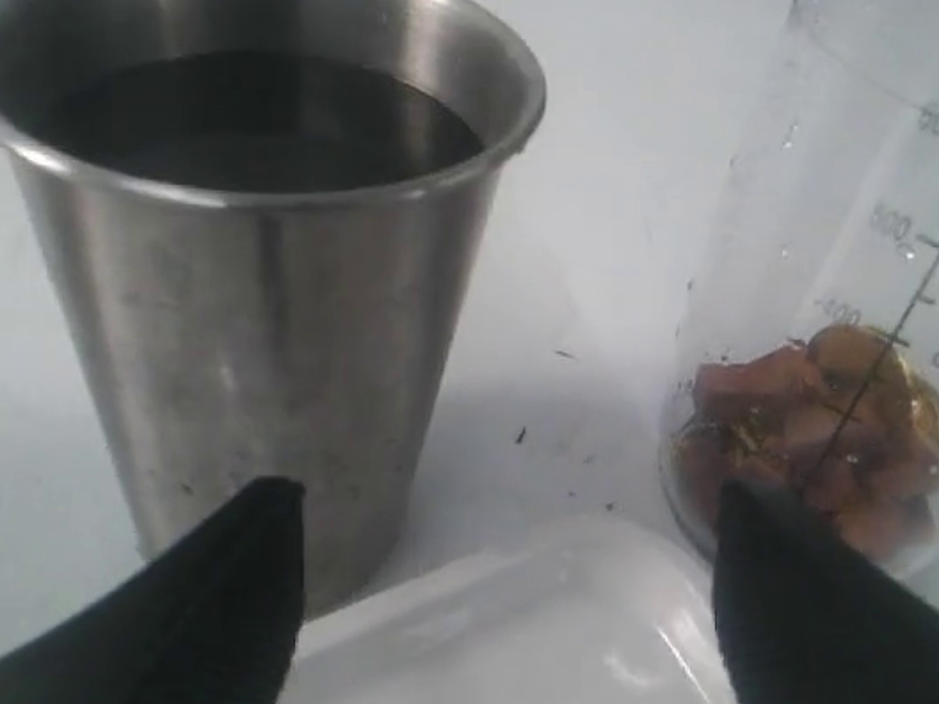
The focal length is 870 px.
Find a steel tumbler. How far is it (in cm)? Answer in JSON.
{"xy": [256, 264], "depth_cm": 11.9}
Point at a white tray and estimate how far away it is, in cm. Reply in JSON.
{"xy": [516, 660], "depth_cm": 19.4}
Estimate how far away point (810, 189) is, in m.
0.168
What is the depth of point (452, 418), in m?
0.249
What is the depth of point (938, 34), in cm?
13.9
